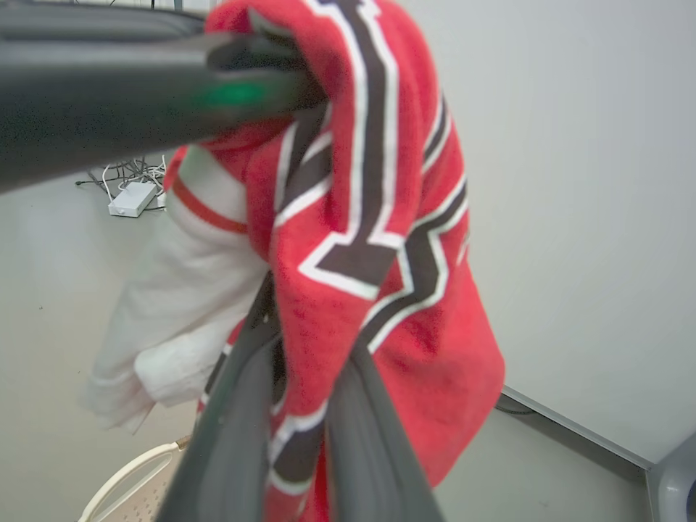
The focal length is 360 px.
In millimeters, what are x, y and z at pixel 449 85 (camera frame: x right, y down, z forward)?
(146, -255, 531)

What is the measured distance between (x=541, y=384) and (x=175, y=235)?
2.332 feet

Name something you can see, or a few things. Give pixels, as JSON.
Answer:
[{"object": "white cloth", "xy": [169, 327]}]

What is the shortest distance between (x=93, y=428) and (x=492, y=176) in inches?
29.24

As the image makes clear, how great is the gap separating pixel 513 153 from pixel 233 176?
536 mm

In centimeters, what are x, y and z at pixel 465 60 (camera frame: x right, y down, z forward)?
(16.3, -28.1, 51.0)

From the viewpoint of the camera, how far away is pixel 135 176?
123.5 centimetres

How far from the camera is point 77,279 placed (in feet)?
2.552

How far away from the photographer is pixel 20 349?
597mm

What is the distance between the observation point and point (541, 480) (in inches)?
24.82

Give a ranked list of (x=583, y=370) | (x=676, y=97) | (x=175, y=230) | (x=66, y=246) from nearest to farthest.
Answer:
(x=175, y=230)
(x=676, y=97)
(x=583, y=370)
(x=66, y=246)

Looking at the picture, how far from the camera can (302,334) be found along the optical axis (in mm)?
64

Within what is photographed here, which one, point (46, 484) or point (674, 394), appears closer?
point (46, 484)

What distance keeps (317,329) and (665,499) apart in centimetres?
78.3

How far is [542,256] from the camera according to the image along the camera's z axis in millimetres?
566

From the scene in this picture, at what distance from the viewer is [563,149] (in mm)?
500

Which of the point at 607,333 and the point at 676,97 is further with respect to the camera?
the point at 607,333

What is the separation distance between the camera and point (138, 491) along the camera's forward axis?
13.81 inches
